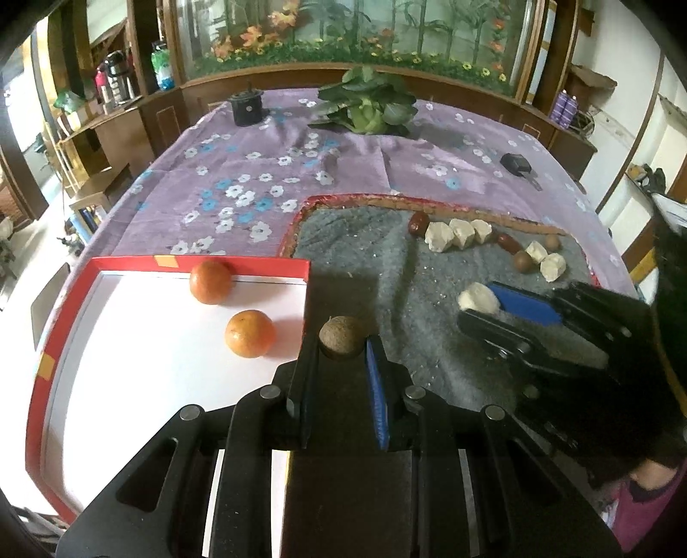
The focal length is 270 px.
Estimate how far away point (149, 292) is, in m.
0.202
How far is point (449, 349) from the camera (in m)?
0.186
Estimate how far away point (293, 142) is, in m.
0.369
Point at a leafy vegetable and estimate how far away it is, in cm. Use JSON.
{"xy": [367, 107], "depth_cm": 34.8}
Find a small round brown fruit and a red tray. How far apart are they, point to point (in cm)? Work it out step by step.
Small round brown fruit: at (342, 336), depth ~ 11.2 cm
Red tray: at (172, 261), depth ~ 19.9 cm
Offset across the image ~ 15.4 cm
Depth offset = 19.9 - 11.2 = 8.7 cm
Straight-line distance = sqrt(offset across the image**2 + depth offset**2) = sqrt(15.4**2 + 8.7**2) = 17.7 cm
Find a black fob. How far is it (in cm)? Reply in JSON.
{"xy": [515, 163], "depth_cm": 35.6}
